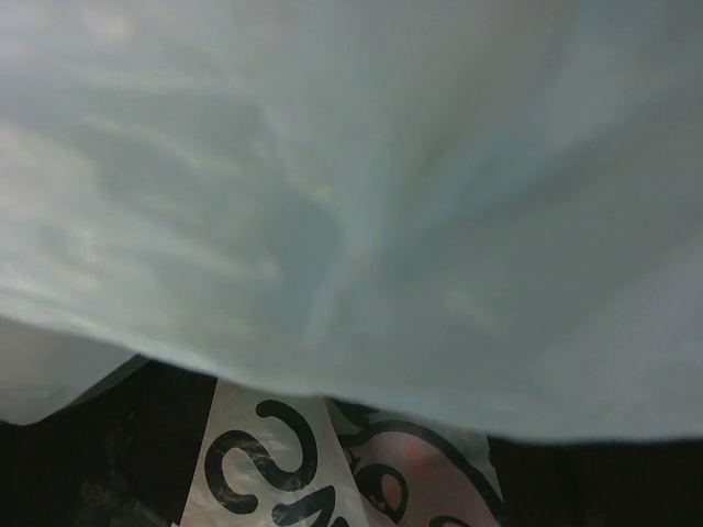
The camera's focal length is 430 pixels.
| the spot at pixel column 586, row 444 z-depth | 0.08 m |
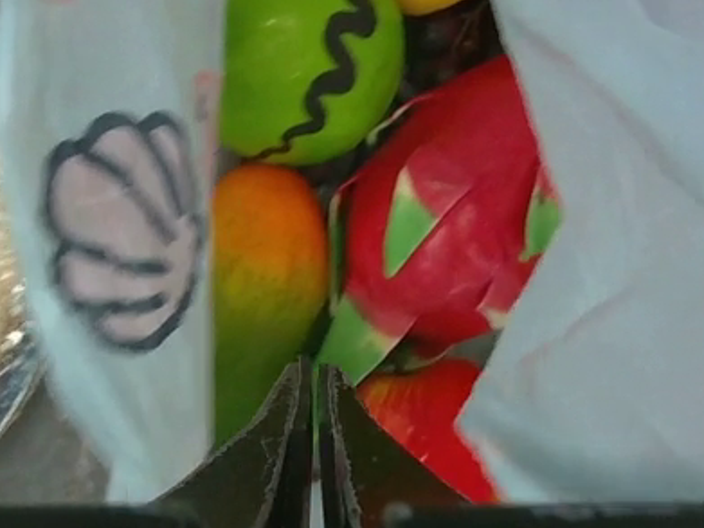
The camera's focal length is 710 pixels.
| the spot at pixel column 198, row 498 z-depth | 0.08 m |
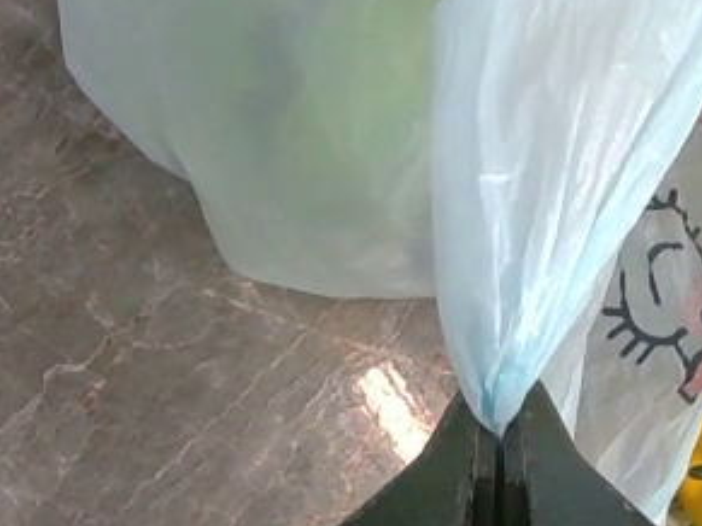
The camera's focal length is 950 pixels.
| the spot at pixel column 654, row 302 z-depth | 0.25 m |
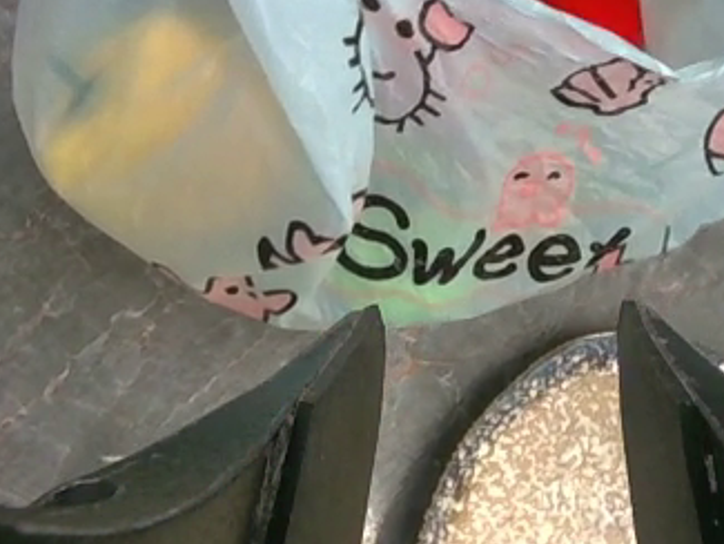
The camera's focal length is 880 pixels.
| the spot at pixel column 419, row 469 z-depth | 0.41 m |
